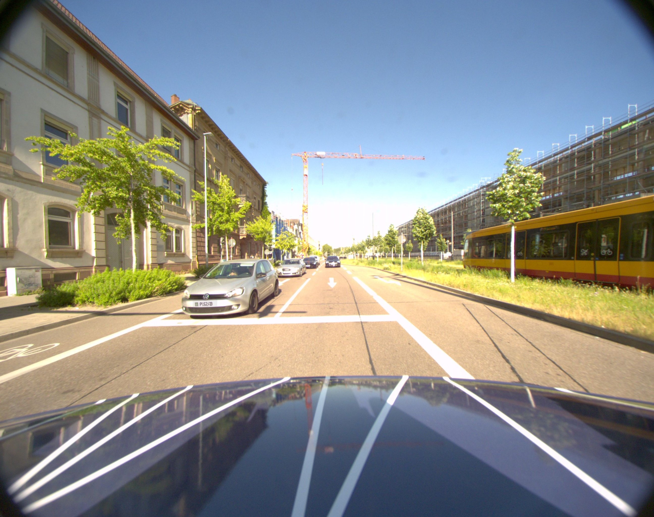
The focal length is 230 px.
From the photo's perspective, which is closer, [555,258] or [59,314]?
[59,314]

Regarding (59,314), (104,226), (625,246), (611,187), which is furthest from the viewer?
(611,187)

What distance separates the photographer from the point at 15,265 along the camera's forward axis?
8912mm

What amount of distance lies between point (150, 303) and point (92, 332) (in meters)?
3.08

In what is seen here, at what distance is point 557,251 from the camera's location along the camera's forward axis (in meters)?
10.5

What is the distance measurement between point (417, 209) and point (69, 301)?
2096 cm

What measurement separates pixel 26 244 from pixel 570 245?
22551 millimetres

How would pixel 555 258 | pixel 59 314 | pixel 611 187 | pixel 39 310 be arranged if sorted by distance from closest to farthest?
1. pixel 59 314
2. pixel 39 310
3. pixel 555 258
4. pixel 611 187

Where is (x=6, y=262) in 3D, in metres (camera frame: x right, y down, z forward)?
(-12.13, 0.07, 8.67)

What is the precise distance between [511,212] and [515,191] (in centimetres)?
81

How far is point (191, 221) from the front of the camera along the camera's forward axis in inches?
785

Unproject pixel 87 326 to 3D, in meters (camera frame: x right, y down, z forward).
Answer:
(-6.19, 1.68, 5.91)

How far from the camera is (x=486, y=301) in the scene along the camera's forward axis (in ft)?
22.2

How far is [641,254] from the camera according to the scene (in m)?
7.54

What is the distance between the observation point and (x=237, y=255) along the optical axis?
29.3 meters

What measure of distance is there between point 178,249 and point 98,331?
15010 millimetres

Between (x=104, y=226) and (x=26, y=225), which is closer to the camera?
(x=26, y=225)

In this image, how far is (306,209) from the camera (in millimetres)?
54460

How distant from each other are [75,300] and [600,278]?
18.3 metres

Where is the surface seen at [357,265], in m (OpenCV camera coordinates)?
(3.90, 0.55, 30.40)

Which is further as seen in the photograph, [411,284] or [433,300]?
[411,284]

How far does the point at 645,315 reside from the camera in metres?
4.51

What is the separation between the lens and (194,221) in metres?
20.3
